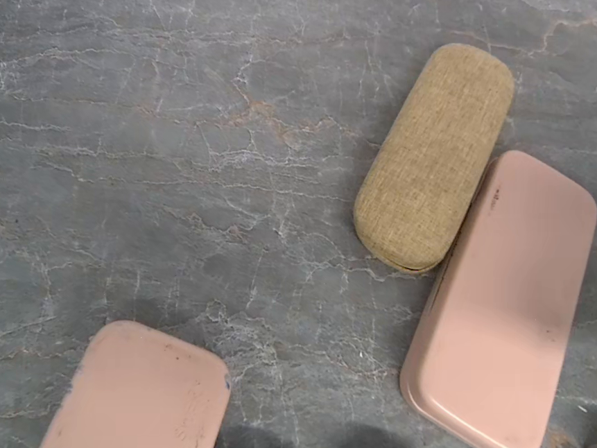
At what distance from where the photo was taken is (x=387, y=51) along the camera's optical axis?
0.337 m

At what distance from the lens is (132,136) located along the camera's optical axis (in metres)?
0.277

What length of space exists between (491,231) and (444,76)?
3.91 inches

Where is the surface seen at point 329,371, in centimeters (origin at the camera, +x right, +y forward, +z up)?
(1.7, 25.7, -7.5)

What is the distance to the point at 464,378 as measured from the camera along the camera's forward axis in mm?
239

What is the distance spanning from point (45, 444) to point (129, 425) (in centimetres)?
3.4

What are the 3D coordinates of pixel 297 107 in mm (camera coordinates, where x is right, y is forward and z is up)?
(-1, 307, 73)

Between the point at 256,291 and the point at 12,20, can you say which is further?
the point at 12,20

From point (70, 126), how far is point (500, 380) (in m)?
0.272

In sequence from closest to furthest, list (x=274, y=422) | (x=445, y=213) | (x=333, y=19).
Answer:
(x=274, y=422), (x=445, y=213), (x=333, y=19)

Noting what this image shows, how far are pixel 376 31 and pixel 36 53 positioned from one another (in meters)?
0.229

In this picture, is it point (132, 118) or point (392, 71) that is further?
point (392, 71)

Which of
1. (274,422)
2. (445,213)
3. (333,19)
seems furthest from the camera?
(333,19)

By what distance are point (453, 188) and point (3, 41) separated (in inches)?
11.18

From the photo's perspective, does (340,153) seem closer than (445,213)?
No

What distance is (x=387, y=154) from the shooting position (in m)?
0.276

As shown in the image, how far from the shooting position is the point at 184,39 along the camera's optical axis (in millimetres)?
307

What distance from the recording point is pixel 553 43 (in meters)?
0.373

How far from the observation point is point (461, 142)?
279 mm

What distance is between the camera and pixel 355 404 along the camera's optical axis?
25.4 centimetres

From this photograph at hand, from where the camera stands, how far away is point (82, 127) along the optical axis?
0.273m

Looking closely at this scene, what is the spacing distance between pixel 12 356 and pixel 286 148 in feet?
0.599

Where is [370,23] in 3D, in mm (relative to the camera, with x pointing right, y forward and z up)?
(53, 343, 139)
